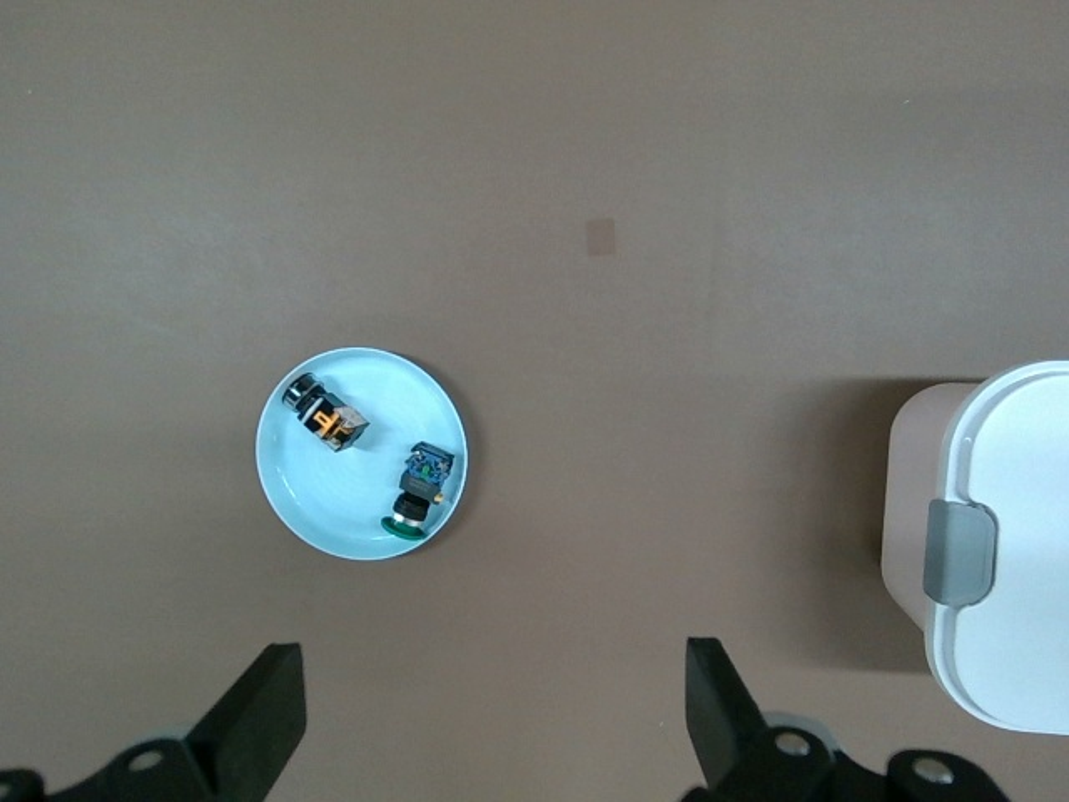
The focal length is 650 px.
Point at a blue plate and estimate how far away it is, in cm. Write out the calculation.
Pixel: (331, 497)
Opposite edges: (256, 453), (466, 453)
Apparent size = 466 - 256 = 210 px
Real size ≈ 18.5 cm
Depth = focal length × real size / apparent size = 650 × 18.5 / 210 = 57.3 cm
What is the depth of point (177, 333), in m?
0.57
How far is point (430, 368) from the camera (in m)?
0.56
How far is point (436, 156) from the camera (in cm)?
53.7
